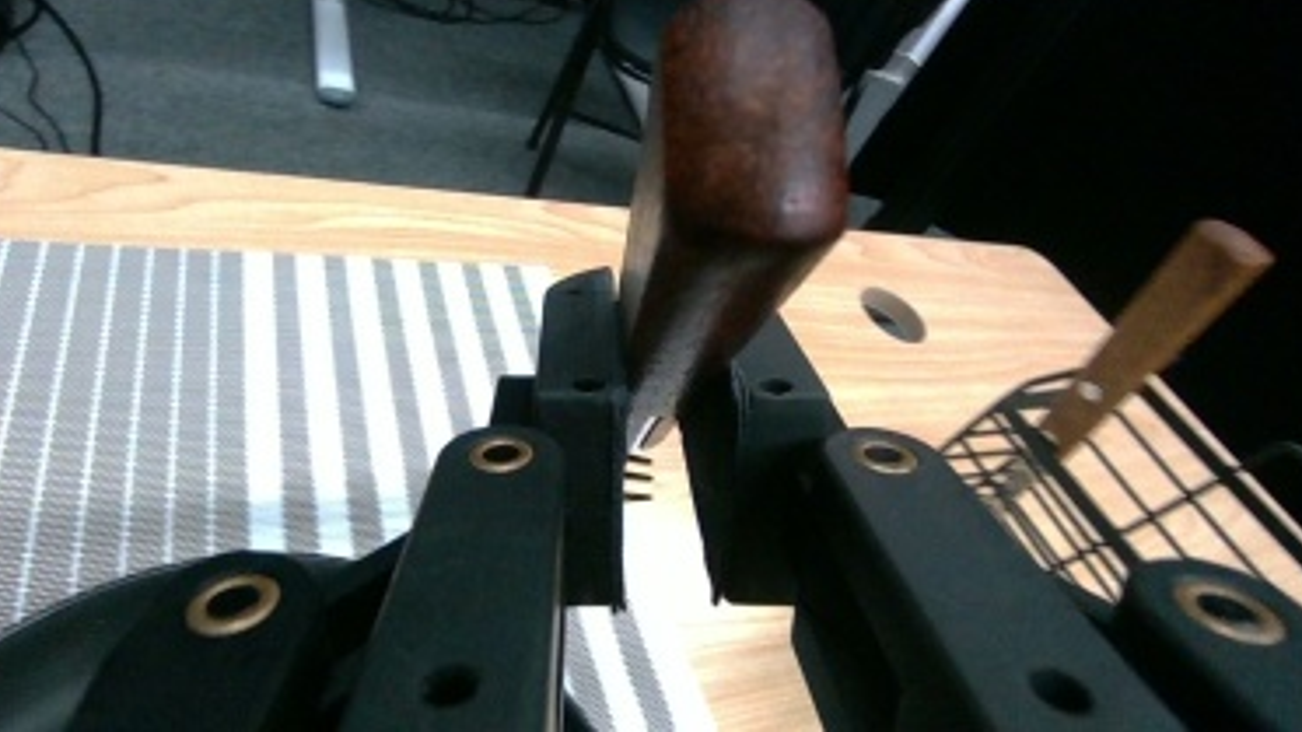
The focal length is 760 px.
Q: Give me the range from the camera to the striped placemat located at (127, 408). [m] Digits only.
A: 0.273
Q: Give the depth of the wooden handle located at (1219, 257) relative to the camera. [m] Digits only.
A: 0.187
